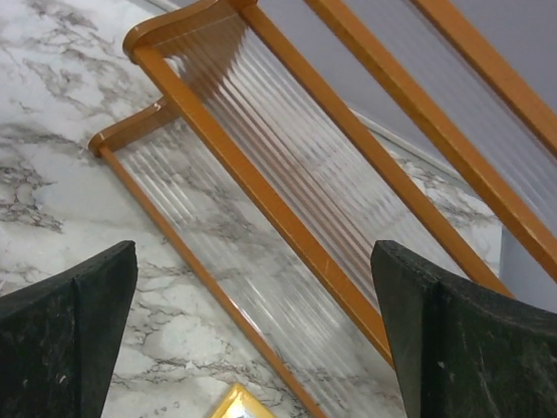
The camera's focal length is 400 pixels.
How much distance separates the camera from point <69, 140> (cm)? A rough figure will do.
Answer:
44 centimetres
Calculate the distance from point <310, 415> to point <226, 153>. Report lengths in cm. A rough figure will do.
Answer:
29 centimetres
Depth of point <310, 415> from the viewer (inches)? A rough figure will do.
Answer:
17 inches
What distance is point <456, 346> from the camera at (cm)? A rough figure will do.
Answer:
9 centimetres
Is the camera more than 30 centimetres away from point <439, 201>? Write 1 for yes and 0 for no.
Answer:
1
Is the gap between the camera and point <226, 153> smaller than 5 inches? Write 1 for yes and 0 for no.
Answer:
0
